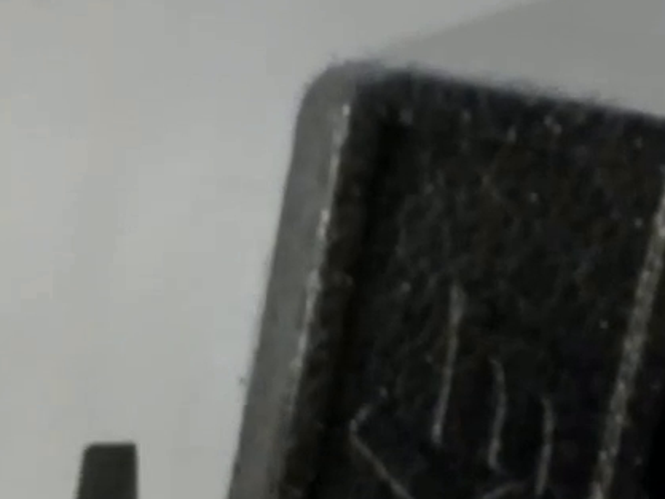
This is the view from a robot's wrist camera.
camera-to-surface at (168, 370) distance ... 0.174 m.
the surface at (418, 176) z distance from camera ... 0.152 m.
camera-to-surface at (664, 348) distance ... 0.158 m.
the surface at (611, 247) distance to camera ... 0.157 m.
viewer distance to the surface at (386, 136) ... 0.150 m.
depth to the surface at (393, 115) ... 0.149 m.
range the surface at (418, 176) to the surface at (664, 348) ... 0.039 m.
